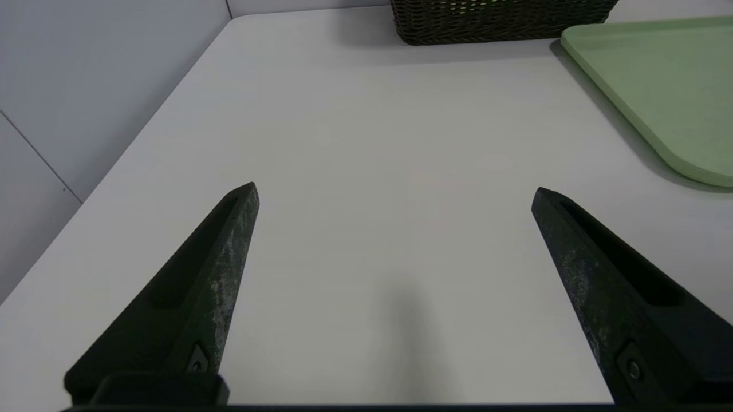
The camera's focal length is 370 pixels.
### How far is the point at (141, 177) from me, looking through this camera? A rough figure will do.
29 cm

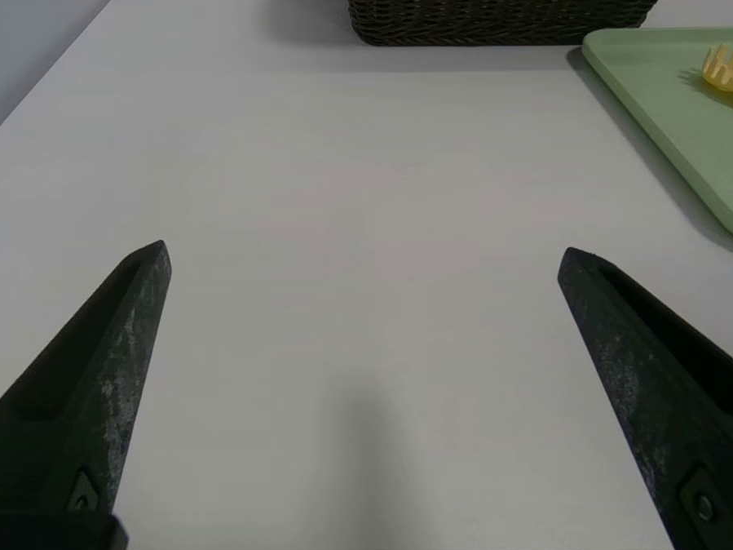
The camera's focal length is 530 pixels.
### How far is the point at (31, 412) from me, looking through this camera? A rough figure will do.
7 cm

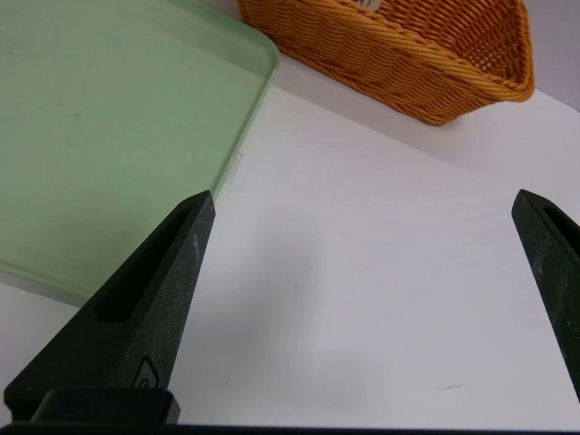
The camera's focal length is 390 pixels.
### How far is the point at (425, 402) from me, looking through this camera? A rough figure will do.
25 cm

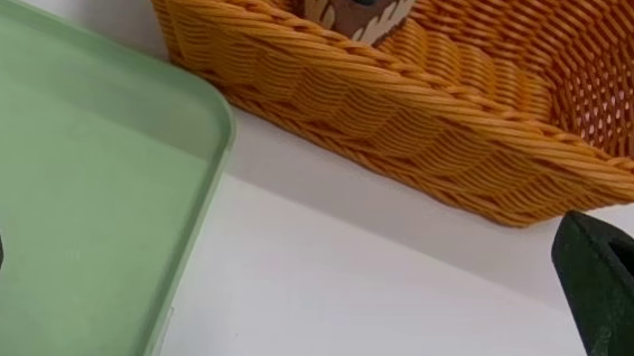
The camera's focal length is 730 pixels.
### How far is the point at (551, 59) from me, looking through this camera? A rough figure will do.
49 cm

